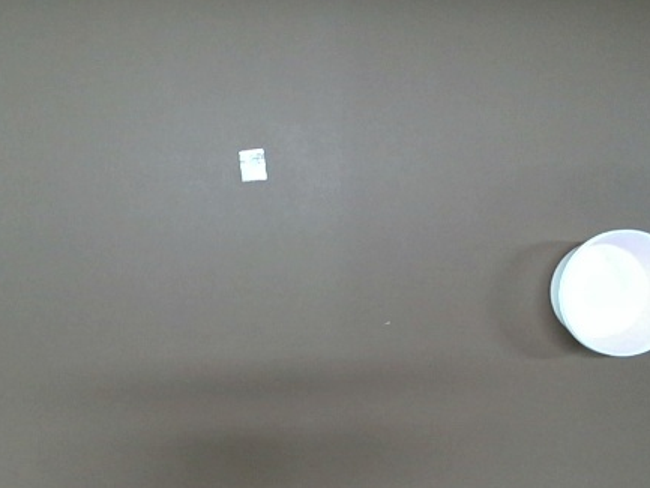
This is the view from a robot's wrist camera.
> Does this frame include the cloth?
Nope.
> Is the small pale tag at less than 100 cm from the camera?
Yep.
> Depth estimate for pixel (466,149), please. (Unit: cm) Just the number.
59.6
